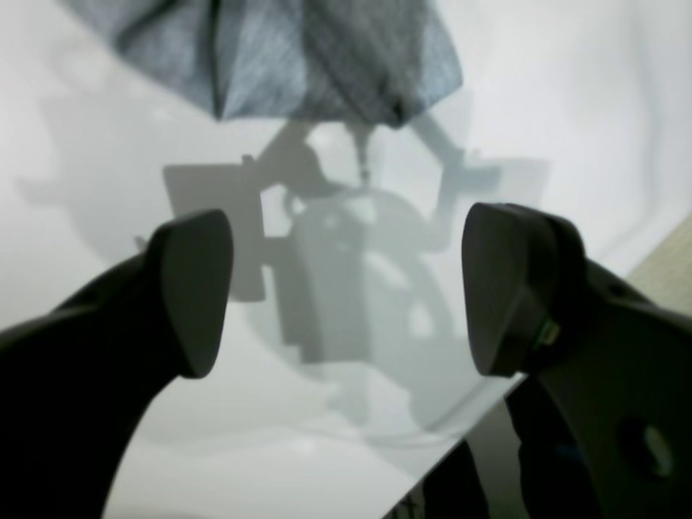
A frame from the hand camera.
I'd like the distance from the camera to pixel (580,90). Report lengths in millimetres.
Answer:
~133 millimetres.
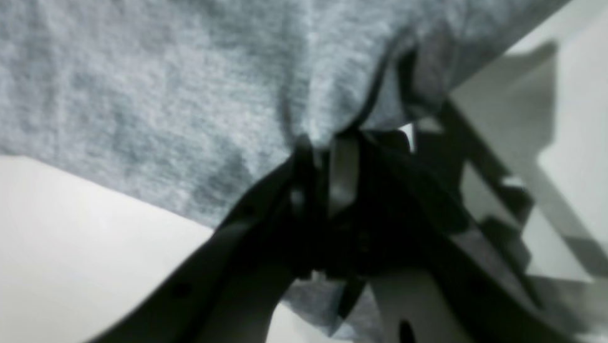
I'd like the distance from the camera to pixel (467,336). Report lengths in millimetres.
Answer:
~50 millimetres.
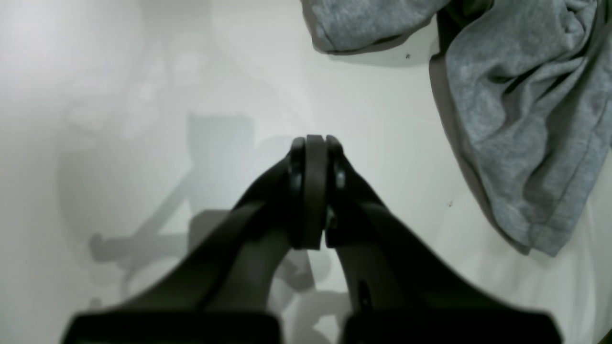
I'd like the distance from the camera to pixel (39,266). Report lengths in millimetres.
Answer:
~128 millimetres.
